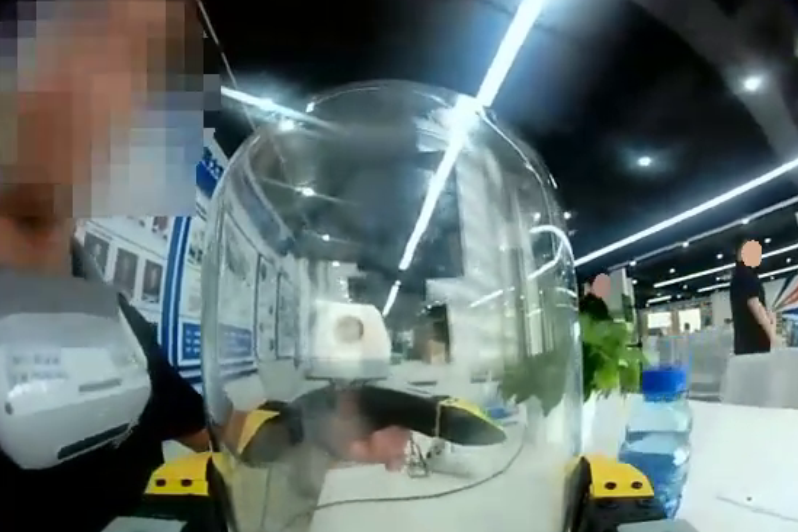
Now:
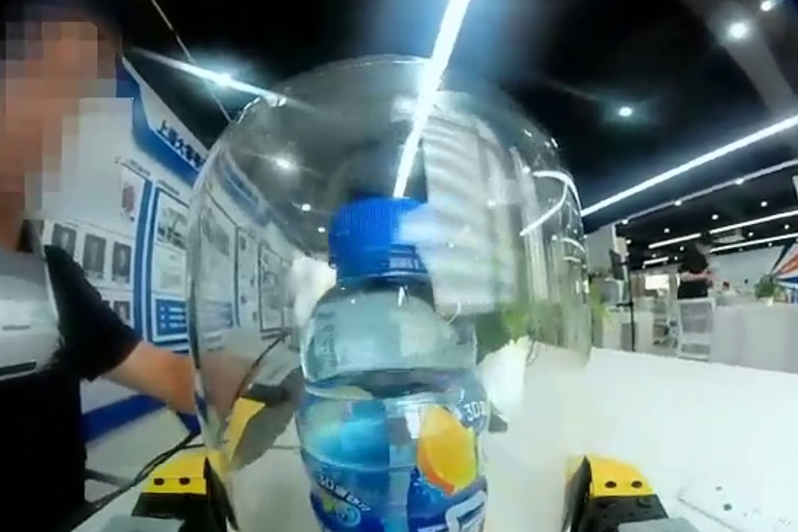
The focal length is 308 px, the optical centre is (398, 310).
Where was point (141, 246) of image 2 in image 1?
[172, 266]
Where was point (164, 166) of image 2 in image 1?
[198, 186]
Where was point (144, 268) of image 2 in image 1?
[174, 289]
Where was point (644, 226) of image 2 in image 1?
[651, 266]
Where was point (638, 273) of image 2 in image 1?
[642, 312]
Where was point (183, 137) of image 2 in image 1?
[218, 157]
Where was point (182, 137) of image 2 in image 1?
[216, 157]
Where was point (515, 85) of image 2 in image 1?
[546, 130]
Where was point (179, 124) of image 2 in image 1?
[214, 143]
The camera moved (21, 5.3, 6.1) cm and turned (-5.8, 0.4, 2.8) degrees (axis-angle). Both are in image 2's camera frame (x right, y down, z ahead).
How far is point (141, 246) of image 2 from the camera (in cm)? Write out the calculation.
In image 1: (172, 266)
Lens distortion: too large to triangulate
Depth by eye: about 141.9 cm
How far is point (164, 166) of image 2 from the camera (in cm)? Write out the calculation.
In image 1: (198, 186)
Lens distortion: too large to triangulate
Depth by eye: about 157.7 cm
